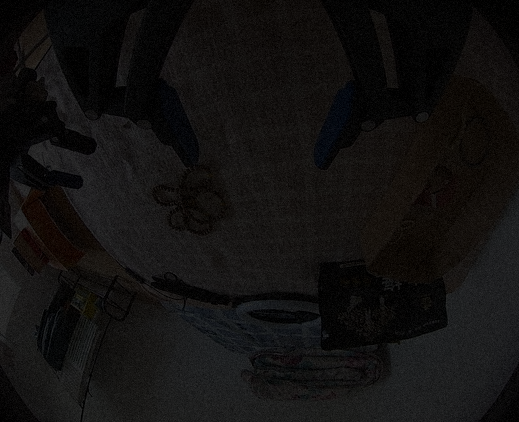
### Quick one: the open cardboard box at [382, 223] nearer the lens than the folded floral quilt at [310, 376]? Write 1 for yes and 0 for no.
1

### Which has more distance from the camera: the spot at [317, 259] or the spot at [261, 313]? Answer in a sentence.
Seen from the camera, of the spot at [261, 313] and the spot at [317, 259] the further one is the spot at [261, 313].

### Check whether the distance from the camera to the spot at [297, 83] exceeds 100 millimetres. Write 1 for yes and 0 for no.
1

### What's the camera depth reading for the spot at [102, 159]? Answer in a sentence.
The distance from the camera to the spot at [102, 159] is 233 millimetres.

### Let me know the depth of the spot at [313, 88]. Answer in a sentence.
The camera is separated from the spot at [313, 88] by 152 millimetres.

